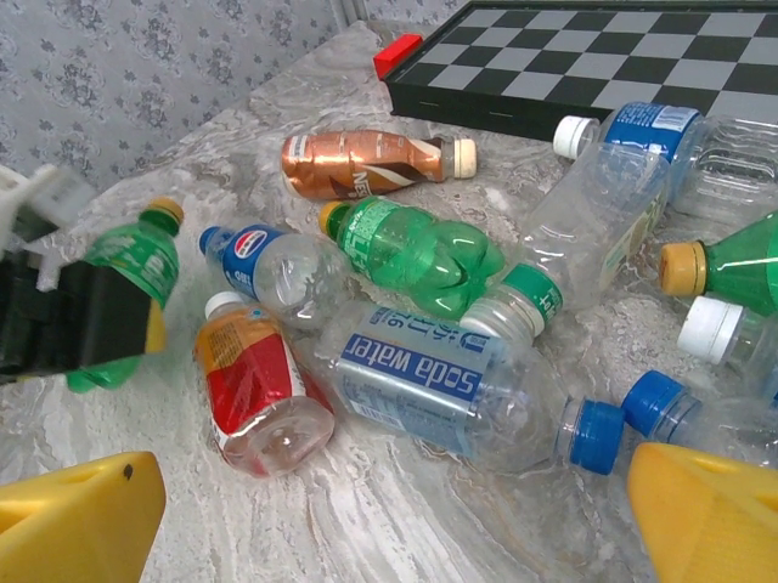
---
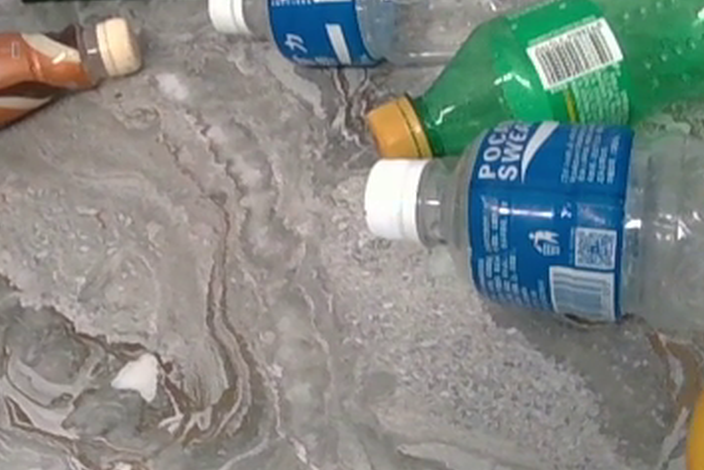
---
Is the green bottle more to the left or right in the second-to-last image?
left
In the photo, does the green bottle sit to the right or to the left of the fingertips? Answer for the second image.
right
